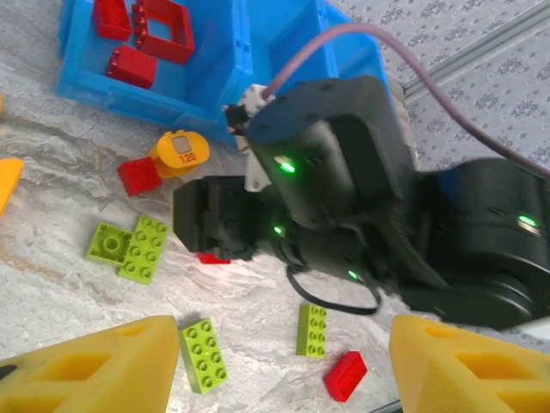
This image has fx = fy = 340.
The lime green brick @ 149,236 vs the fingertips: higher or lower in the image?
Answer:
higher
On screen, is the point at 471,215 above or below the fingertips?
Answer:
above
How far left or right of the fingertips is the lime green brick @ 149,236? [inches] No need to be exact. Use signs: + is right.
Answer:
-5
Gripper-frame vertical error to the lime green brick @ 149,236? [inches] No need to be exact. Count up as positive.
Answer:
-4
